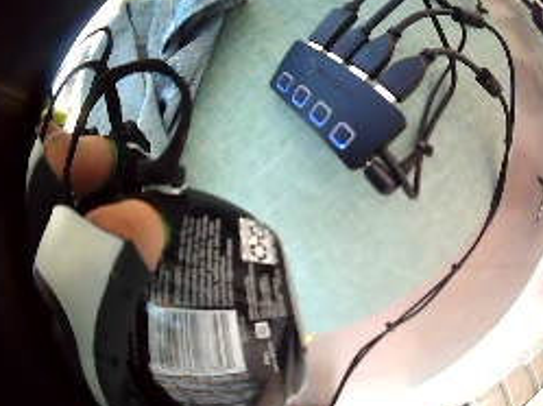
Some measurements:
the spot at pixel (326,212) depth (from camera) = 13.7 centimetres
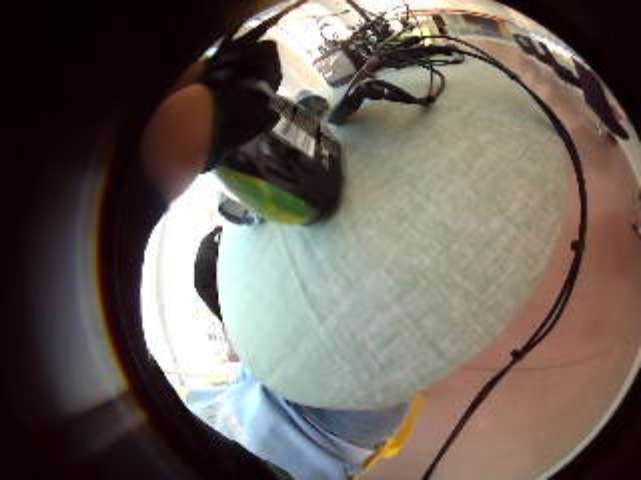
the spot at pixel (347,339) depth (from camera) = 9.8 centimetres
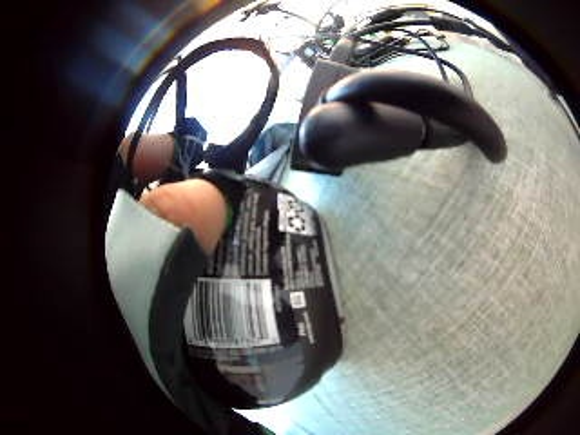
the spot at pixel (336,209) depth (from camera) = 9.7 centimetres
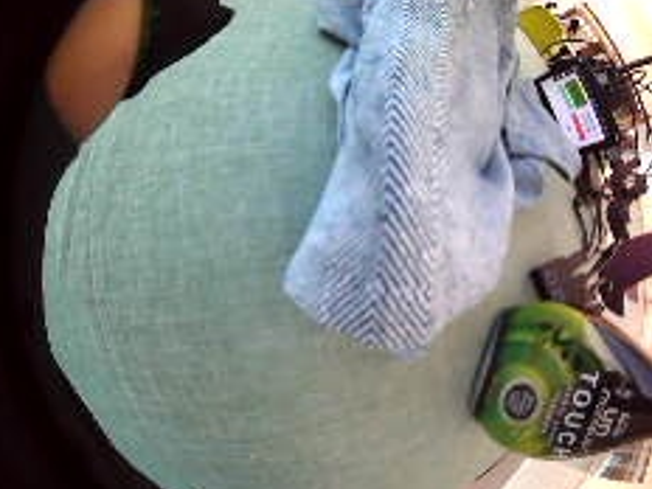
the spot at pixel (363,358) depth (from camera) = 11.4 centimetres
